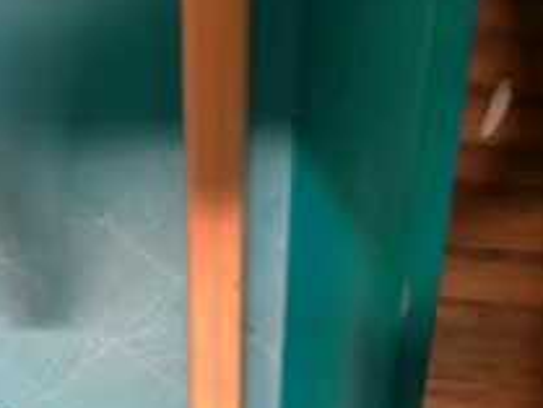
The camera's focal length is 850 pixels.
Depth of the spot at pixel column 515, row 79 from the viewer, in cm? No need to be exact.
10 cm from the camera.
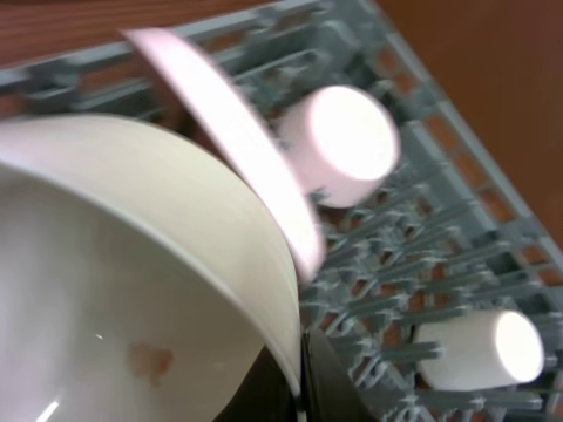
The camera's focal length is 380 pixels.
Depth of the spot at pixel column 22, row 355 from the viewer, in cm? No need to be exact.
13 cm from the camera.
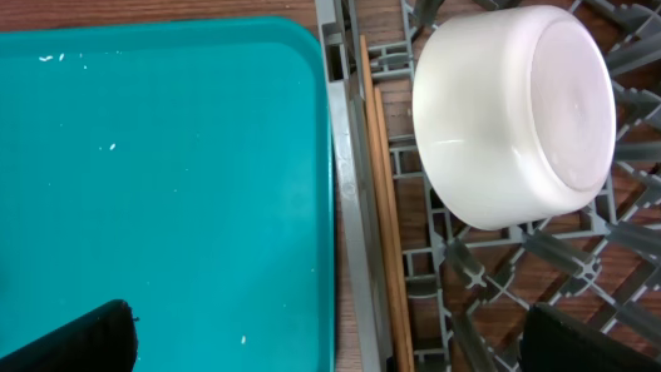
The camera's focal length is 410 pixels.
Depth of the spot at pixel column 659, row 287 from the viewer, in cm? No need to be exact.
26 cm from the camera.
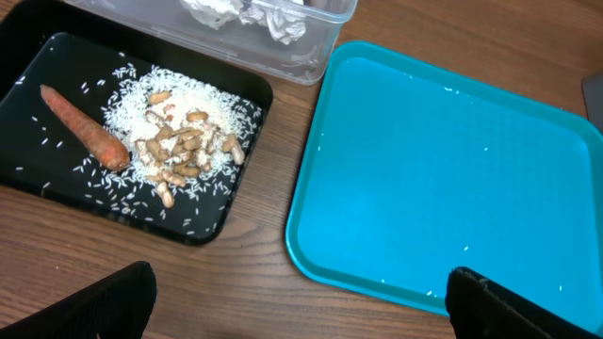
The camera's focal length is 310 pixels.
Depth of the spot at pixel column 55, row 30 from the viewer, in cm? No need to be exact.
33 cm from the camera.
